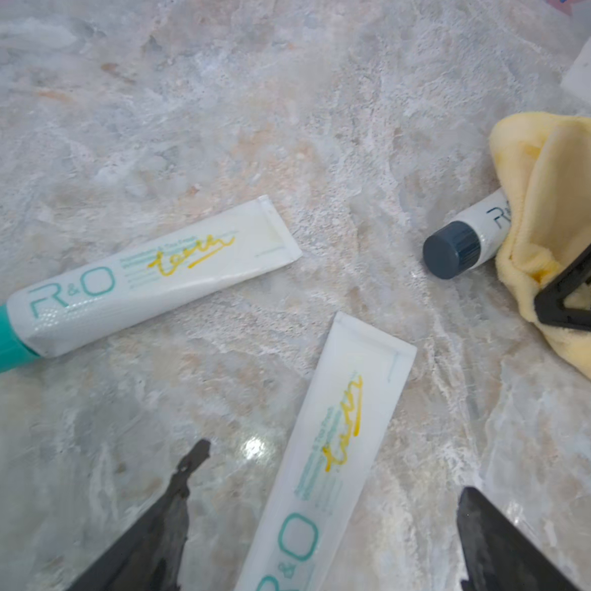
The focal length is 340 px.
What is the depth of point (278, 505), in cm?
15.9
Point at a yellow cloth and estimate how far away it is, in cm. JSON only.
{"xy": [575, 167], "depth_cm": 18.9}
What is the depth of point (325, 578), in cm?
15.1
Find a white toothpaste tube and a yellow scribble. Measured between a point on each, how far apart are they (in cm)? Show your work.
White toothpaste tube: at (363, 369), depth ≈ 18.1 cm
Yellow scribble: at (211, 241), depth ≈ 18.9 cm
Gap across the image ≈ 10.6 cm
Depth gap = 18.9 - 18.1 = 0.8 cm
Distance = sqrt(gap across the image^2 + depth gap^2) = sqrt(10.6^2 + 0.8^2) = 10.6 cm
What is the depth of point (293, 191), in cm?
22.6
